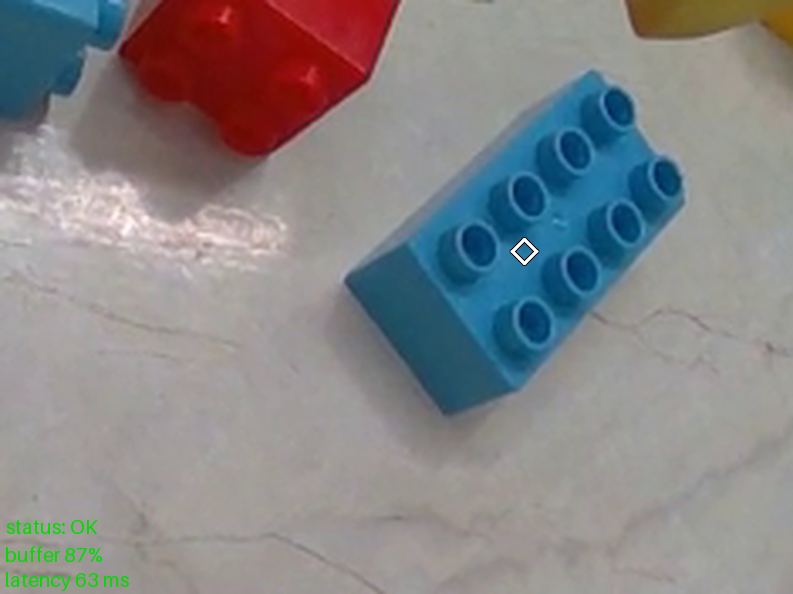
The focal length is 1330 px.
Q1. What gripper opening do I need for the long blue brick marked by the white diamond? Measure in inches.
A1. 1.2 inches

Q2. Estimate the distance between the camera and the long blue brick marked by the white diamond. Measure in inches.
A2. 9.0 inches

